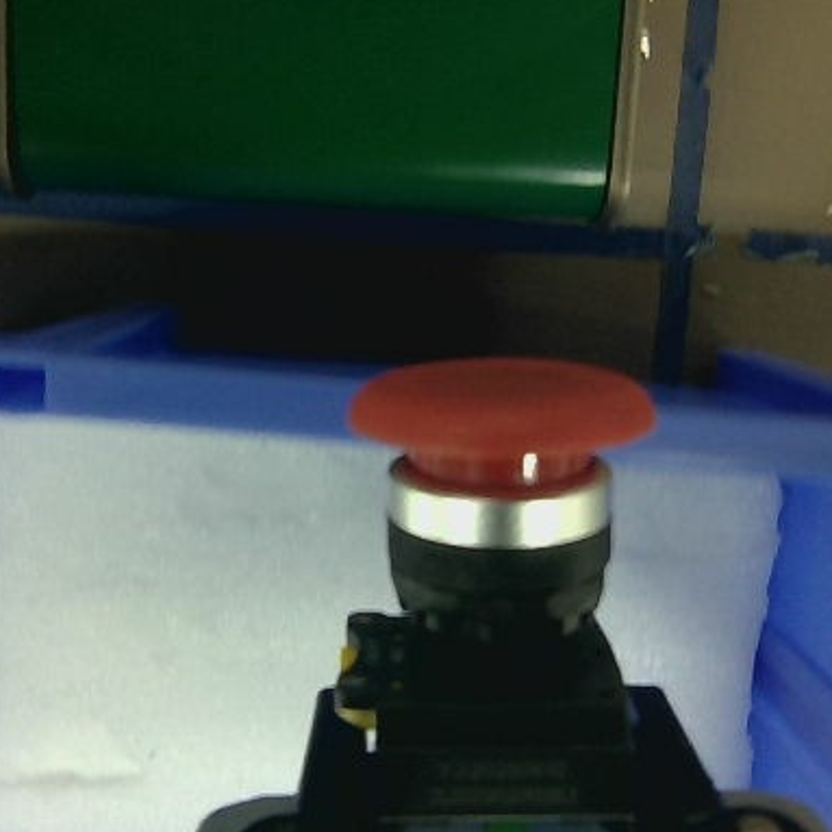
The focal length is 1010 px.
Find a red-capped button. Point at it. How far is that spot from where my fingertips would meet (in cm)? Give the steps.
Where the fingertips would meet: at (488, 749), depth ≈ 16.0 cm
Red-capped button: at (483, 426), depth ≈ 12.5 cm
Ahead = object depth − fingertip depth = 12.5 − 16.0 = -3.5 cm
Right of the fingertips ≈ -0.3 cm
Down from the fingertips ≈ -5.3 cm
Distance = √(ahead² + right² + down²) = √((-3.5)² + (-0.3)² + (-5.3)²) = 6.4 cm
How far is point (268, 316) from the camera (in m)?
0.33
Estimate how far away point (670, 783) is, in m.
0.13
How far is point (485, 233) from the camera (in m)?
0.33
